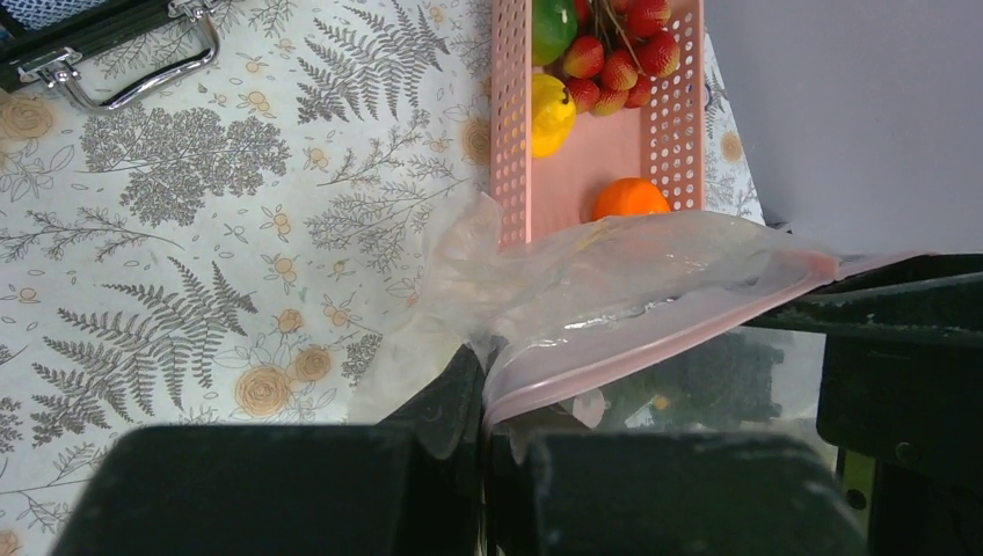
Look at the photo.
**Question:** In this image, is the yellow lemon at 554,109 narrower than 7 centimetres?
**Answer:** yes

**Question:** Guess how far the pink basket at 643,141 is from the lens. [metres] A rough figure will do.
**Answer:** 0.56 metres

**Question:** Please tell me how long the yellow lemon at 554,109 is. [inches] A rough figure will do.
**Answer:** 3 inches

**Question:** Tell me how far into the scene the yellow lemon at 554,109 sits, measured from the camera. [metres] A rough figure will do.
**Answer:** 0.41 metres

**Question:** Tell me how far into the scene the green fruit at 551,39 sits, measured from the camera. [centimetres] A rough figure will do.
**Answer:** 45 centimetres

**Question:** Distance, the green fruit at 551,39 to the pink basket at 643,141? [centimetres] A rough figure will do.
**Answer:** 17 centimetres

